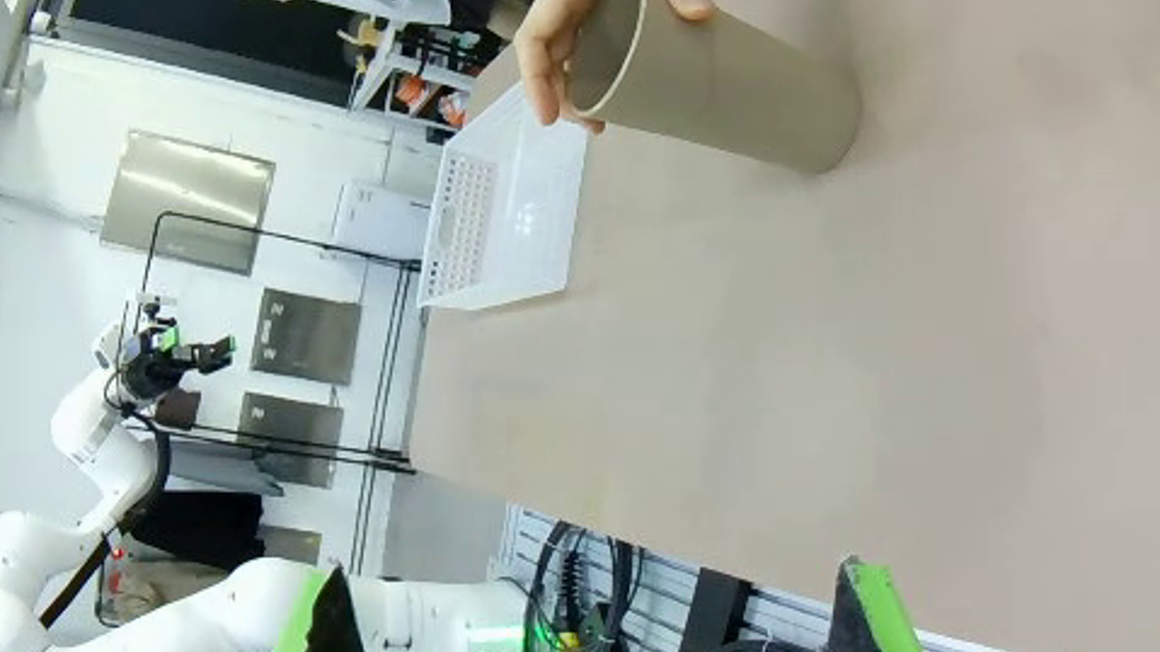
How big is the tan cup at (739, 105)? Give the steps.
Actual size ≈ 17.0 cm
Edge pixels: (581, 27), (842, 156)
Size in the image = √((842 - 581)² + (156 - 27)²) = 291 px
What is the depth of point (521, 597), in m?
1.093
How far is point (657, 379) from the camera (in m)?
0.655
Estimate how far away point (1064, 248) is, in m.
0.355
